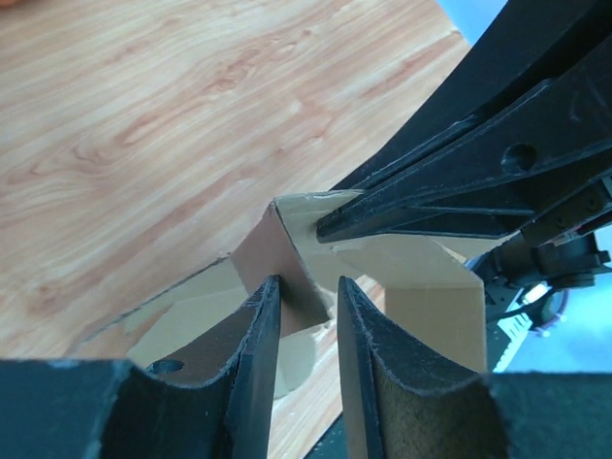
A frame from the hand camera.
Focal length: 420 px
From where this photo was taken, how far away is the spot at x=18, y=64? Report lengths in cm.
40.6 cm
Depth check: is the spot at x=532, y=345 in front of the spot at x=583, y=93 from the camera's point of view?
Nope
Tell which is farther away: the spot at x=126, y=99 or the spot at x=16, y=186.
The spot at x=126, y=99
